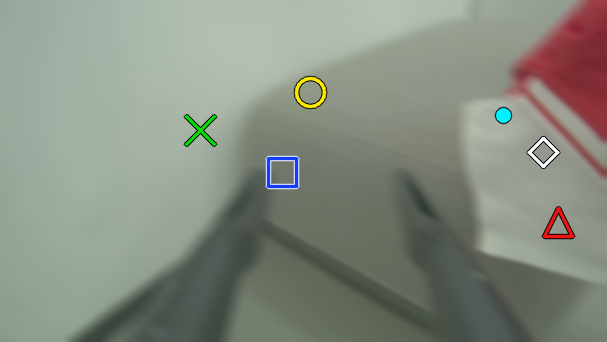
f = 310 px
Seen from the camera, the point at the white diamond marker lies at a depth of 200 millimeters.
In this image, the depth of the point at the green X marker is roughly 566 millimeters.
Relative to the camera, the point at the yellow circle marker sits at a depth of 512 millimeters.
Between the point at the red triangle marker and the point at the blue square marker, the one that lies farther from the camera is the point at the blue square marker.
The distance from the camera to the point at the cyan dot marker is 212 millimeters.
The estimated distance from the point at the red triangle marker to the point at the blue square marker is 368 millimeters.
